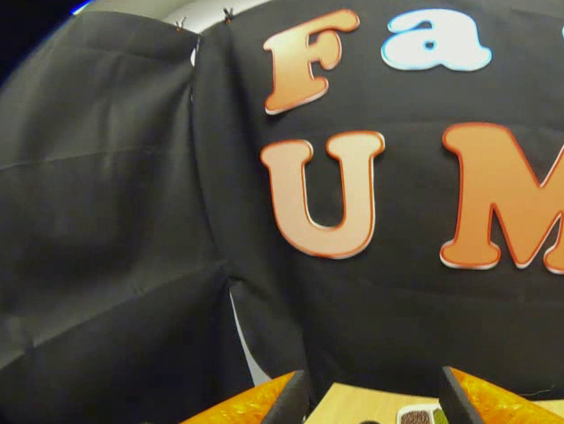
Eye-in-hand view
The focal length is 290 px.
How far into the scene is the surface at (262, 230), counting from the camera?
A) 26.0 cm B) 137.8 cm C) 45.3 cm D) 79.0 cm
D
How far into the scene is the surface at (285, 363), counting from the camera?
A) 127.8 cm B) 53.9 cm C) 196.8 cm D) 83.0 cm
D
How far into the scene is the surface at (227, 79), counting from the camera?
A) 80.6 cm B) 247.9 cm C) 434.7 cm D) 141.4 cm
A
